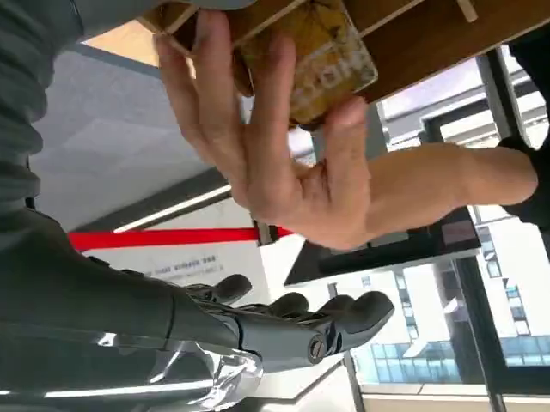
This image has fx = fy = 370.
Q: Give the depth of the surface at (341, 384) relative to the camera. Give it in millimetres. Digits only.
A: 3626
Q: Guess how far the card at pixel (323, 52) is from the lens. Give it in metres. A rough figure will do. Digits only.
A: 0.16
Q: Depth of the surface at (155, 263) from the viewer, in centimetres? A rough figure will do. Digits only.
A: 395
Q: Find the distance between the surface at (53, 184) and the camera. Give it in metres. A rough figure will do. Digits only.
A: 3.02
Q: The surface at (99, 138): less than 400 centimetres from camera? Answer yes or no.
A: yes
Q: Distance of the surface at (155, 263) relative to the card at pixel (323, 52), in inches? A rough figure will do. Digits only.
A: 160
